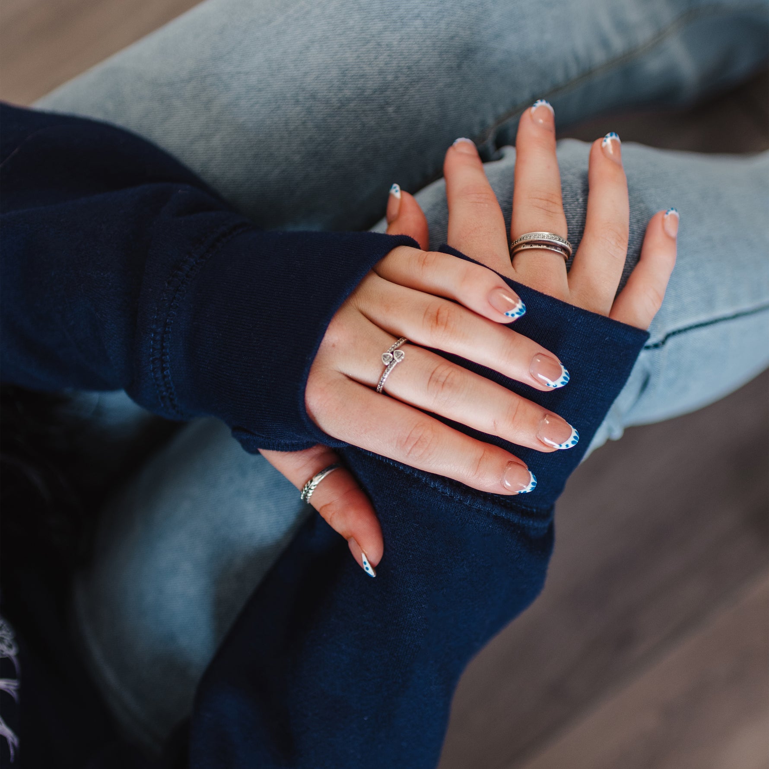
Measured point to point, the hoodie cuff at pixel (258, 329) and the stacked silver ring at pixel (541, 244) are 10 centimeters apart.
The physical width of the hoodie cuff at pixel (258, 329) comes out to 8 centimeters.
